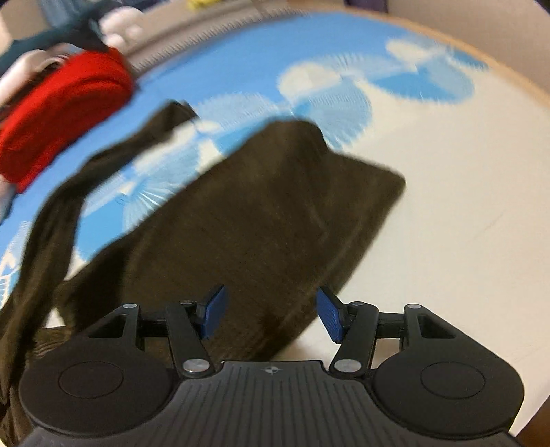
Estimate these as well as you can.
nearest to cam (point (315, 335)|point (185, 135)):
point (315, 335)
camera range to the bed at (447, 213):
230 mm
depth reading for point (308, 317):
212 mm
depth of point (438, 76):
375 mm
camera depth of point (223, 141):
381 mm
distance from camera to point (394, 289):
207 mm
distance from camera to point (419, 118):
318 mm
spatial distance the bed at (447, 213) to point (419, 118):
178 mm
